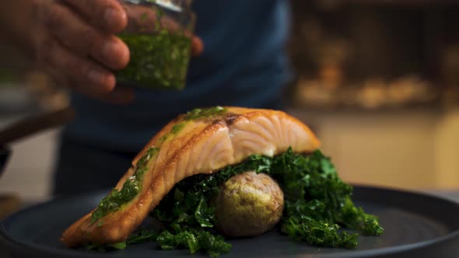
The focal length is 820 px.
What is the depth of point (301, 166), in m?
0.462
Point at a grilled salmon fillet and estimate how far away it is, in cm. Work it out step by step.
Location: (187, 160)
Endpoints: (61, 239), (285, 113)
Span in pixels = √((285 - 61)² + (239 - 113)²) = 257 px
True span ≈ 13.5 cm
Depth = focal length × true span / span in pixels = 820 × 13.5 / 257 = 43.1 cm
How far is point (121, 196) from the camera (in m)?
0.413
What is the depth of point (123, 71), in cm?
49.0
